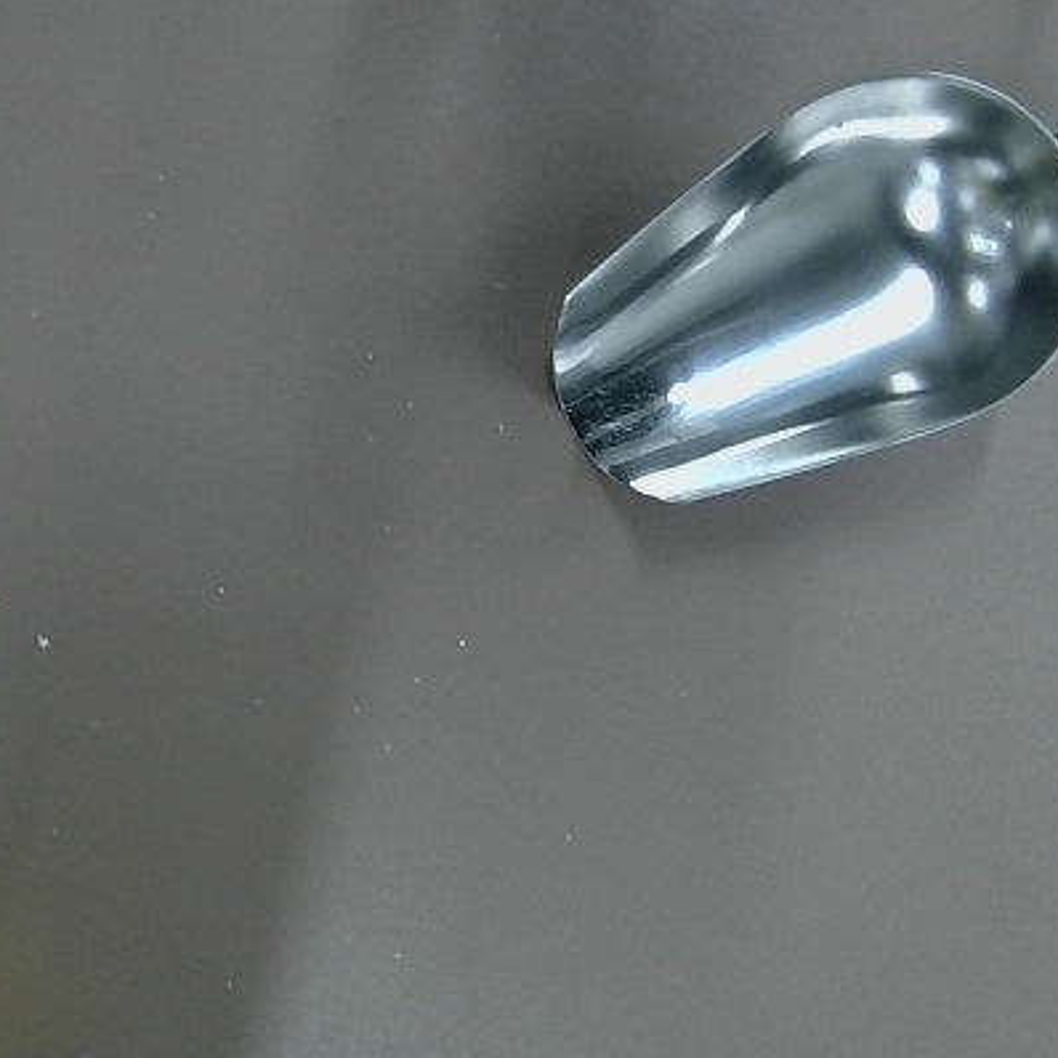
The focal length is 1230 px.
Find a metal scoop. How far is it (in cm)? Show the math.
Location: (865, 280)
Edge pixels: (903, 78), (1008, 391)
Size in pixels = √((1008 − 903)² + (391 − 78)²) = 330 px
Physical size ≈ 9.3 cm
Depth = focal length × physical size / size in pixels = 1230 × 9.3 / 330 = 34.7 cm
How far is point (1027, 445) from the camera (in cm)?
36.7
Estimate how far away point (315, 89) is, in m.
0.372
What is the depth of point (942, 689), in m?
0.357
